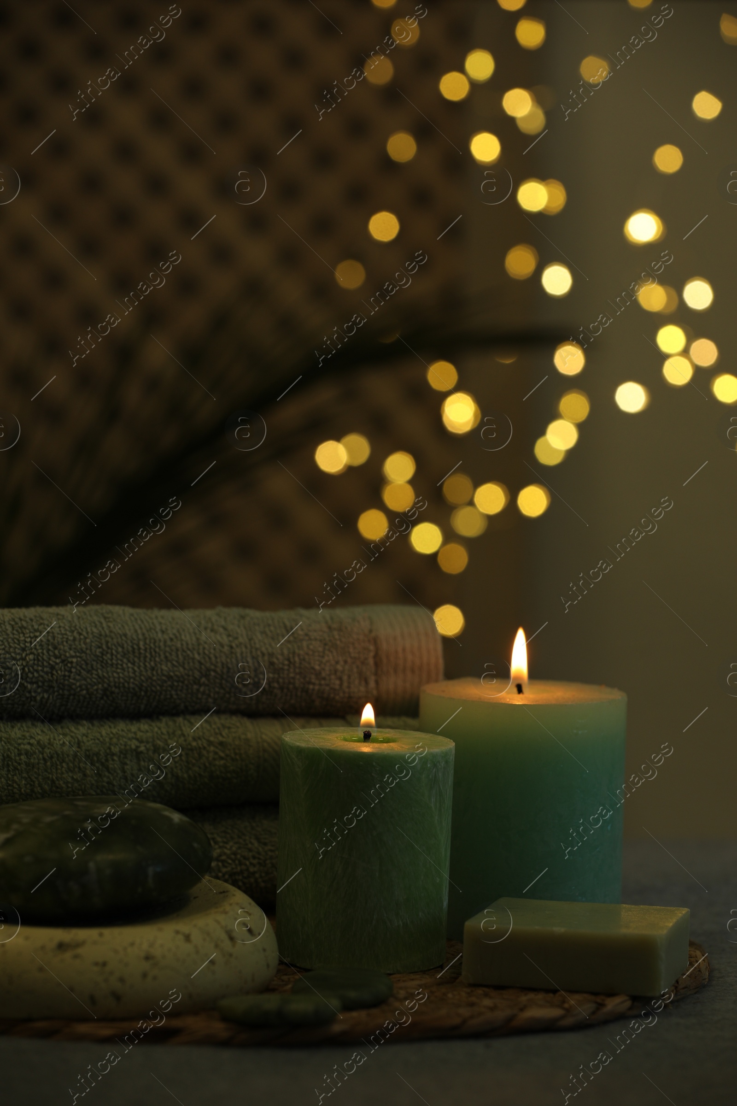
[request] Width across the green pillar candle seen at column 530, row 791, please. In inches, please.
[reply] 3.0
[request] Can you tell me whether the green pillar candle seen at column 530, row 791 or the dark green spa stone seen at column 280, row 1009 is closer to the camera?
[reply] dark green spa stone
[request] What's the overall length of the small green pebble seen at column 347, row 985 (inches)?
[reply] 1.2
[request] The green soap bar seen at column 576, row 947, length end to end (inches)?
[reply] 2.8
